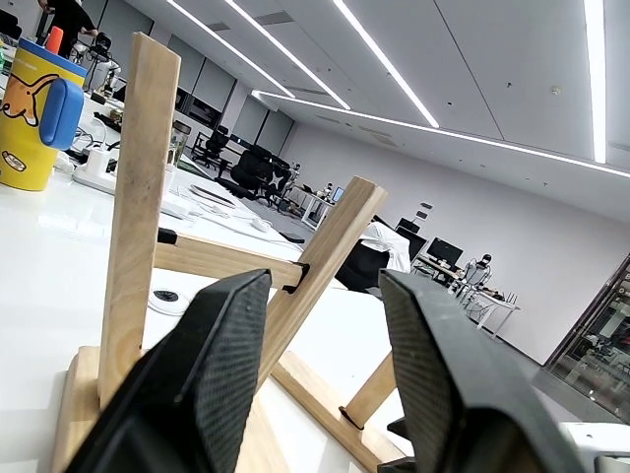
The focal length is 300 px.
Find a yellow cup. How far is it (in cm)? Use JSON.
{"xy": [29, 124], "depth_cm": 43.2}
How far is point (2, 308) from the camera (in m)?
0.25
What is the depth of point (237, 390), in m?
0.07
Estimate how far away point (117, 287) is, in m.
0.17
